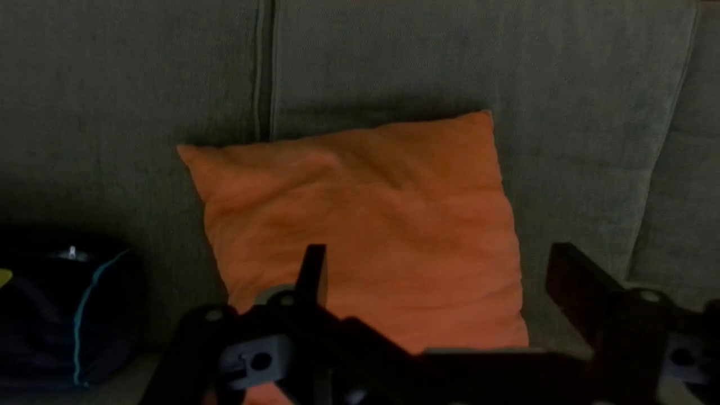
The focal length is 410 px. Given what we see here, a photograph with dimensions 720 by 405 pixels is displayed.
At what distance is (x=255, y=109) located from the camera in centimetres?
54.3

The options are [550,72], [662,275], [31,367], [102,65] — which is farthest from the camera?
[662,275]

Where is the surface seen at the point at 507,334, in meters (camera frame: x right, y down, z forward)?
(0.191, 0.172, 0.546)

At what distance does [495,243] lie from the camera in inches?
19.88

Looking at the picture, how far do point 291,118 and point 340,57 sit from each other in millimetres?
102

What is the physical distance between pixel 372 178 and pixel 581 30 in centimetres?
34.8

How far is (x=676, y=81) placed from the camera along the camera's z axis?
57.4 centimetres

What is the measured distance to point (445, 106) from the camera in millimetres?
559

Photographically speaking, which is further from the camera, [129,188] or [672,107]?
[672,107]

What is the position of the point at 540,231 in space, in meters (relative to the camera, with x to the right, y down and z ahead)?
(0.269, 0.040, 0.623)

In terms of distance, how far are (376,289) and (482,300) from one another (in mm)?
141

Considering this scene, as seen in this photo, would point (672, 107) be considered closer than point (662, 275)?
Yes

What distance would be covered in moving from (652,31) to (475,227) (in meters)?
0.368

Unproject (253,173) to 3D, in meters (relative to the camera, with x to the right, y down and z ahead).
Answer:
(-0.131, -0.038, 0.497)

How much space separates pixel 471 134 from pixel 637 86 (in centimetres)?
26.4

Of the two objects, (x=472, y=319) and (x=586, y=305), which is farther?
(x=472, y=319)

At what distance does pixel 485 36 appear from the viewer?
53.9 cm

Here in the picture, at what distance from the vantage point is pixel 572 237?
0.630 metres

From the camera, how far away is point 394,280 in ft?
1.566

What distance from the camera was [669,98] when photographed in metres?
0.580

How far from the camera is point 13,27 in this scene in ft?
1.542

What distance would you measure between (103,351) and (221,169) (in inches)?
9.91

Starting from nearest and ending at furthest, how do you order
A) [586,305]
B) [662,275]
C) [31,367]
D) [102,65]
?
[586,305] < [31,367] < [102,65] < [662,275]
